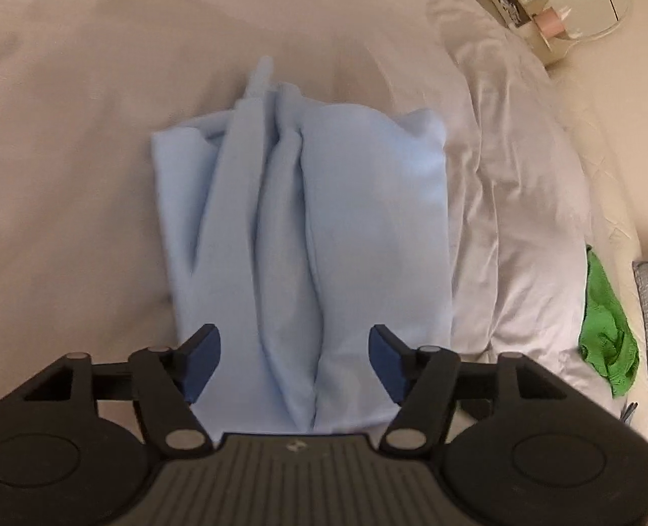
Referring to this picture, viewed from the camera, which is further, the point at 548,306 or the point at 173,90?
the point at 548,306

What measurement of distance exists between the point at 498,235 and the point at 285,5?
0.412 m

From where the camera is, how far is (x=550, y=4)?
1.360 metres

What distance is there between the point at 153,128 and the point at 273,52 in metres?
0.156

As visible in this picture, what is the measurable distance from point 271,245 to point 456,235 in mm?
264

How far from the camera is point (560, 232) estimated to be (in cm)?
60.8

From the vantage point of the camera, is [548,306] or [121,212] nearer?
[121,212]

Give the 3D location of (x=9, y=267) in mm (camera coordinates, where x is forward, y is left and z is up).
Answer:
(134, 149, -4)

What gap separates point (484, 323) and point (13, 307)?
0.447 m

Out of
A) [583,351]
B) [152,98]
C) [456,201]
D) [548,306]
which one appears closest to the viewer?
[152,98]

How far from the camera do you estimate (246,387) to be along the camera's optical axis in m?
0.203

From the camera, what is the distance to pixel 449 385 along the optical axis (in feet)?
0.274

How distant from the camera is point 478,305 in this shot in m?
0.421

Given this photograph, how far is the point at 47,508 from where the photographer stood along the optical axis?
0.118ft

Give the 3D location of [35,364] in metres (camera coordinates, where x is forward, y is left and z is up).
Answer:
(0.132, 0.132, -0.050)

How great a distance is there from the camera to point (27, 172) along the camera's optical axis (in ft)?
0.485

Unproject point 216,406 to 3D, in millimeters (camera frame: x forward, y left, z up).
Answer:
(184, 56, -77)

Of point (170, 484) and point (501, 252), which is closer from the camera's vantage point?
point (170, 484)

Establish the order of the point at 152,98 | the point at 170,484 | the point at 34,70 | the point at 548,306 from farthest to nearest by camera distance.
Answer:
the point at 548,306 > the point at 152,98 > the point at 34,70 > the point at 170,484

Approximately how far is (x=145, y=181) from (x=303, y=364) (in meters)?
0.147

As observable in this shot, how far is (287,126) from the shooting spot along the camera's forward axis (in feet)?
0.871

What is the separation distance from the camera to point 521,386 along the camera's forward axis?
0.085 meters

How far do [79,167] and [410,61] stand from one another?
1.554ft
